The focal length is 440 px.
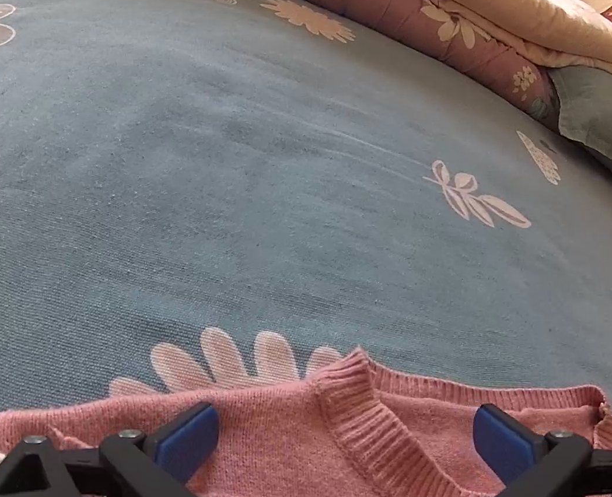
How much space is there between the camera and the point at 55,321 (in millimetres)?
154

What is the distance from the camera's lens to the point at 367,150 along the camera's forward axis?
0.349m

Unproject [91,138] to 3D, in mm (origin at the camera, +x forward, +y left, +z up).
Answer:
(233, 129, 69)

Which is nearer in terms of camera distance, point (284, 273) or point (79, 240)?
point (79, 240)

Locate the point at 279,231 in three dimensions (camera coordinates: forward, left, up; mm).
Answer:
(247, 15, 10)

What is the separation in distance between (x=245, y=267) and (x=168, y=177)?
0.073 m

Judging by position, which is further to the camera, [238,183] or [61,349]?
[238,183]

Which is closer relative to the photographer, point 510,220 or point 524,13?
point 510,220

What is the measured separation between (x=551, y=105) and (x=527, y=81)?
6.8 centimetres

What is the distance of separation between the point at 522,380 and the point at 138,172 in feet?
0.850

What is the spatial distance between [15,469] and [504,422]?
12.8 centimetres

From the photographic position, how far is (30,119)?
22.5 cm

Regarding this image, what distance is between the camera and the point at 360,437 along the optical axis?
0.161 meters

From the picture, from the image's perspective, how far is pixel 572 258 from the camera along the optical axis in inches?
15.14

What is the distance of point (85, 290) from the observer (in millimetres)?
170

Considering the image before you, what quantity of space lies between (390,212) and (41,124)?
0.241m

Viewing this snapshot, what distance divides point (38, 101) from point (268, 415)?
247mm

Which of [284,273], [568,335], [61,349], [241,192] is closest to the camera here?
[61,349]

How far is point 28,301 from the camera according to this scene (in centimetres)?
15.4

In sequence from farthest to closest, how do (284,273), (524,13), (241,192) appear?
1. (524,13)
2. (241,192)
3. (284,273)

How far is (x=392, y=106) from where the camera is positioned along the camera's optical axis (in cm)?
44.4

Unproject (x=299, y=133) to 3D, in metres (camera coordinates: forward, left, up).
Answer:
(0.331, 0.006, 0.090)

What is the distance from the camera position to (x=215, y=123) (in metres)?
0.294
